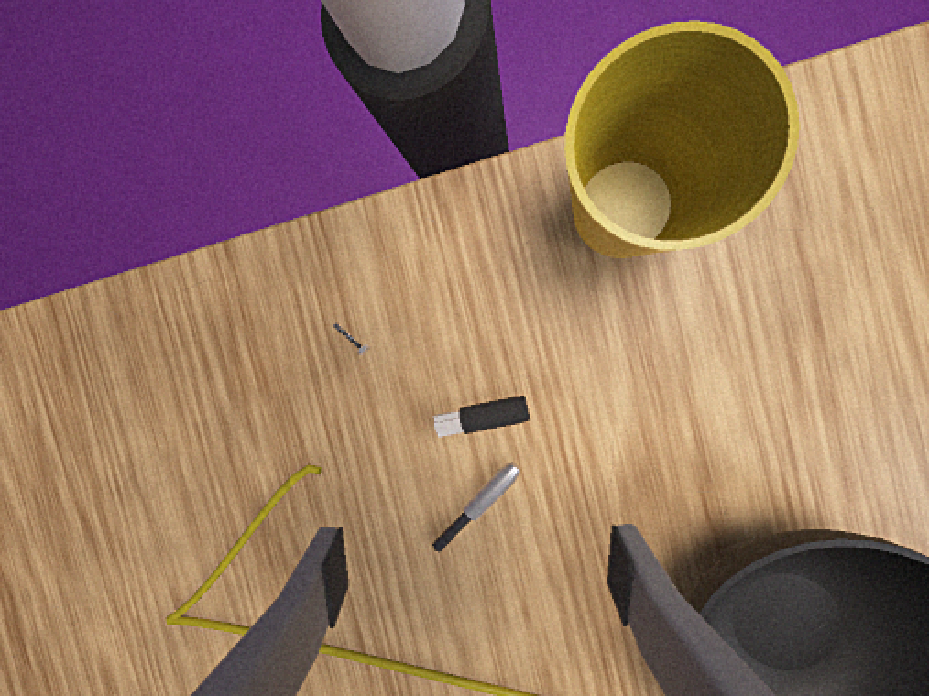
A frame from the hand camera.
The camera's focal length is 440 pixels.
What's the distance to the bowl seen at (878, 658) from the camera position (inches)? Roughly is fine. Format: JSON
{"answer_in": 9}

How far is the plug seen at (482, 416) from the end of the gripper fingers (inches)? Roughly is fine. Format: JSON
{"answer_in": 4}

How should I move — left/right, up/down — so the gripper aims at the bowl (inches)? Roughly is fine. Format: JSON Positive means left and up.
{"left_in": -8, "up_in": -4}

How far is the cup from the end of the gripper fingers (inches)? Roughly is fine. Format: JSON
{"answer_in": 8}

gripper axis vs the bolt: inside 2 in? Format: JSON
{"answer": false}

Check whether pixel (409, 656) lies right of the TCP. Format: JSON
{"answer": false}

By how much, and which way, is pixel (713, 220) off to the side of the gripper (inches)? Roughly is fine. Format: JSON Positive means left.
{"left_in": -4}

